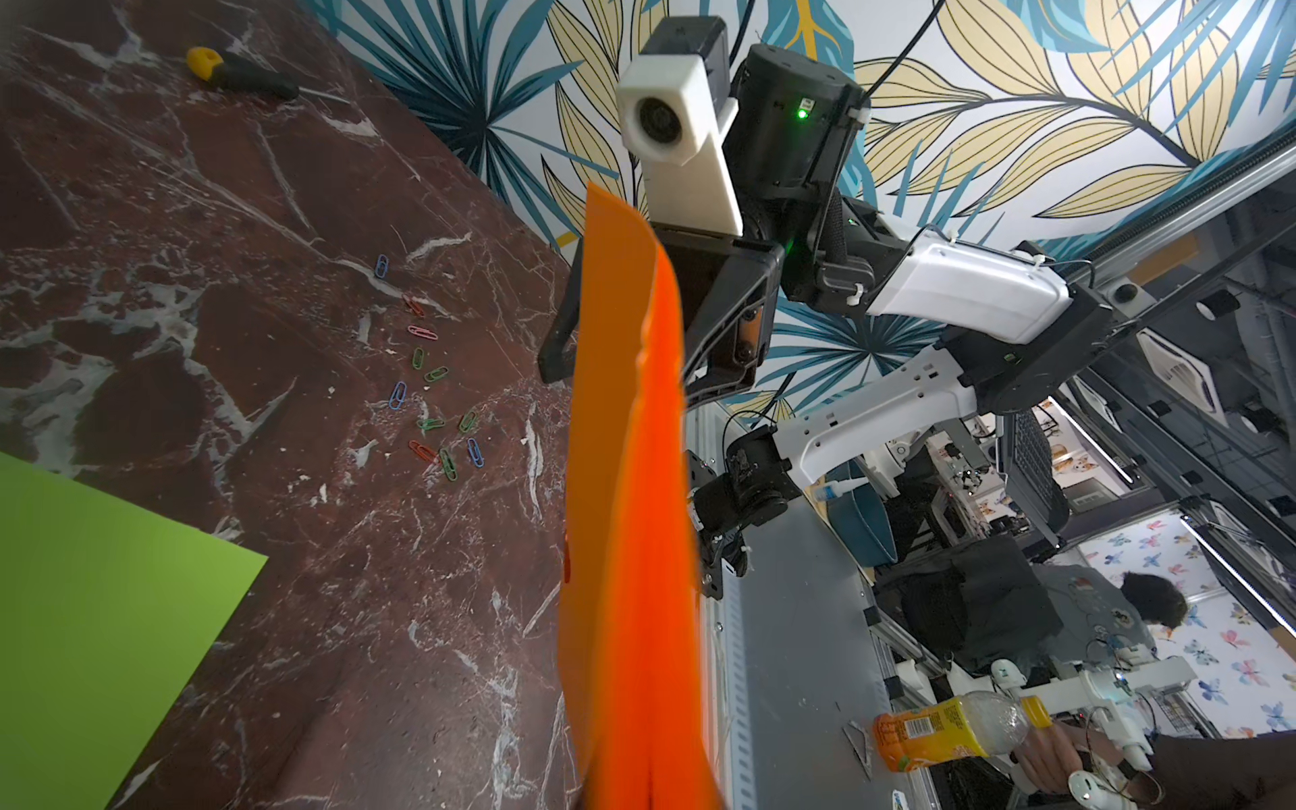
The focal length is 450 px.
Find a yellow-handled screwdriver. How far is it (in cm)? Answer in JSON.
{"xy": [227, 71], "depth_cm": 39.1}
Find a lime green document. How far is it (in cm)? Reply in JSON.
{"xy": [123, 588], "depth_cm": 21.5}
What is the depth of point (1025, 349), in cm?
40.2
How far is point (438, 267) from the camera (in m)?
0.493
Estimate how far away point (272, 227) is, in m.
0.370
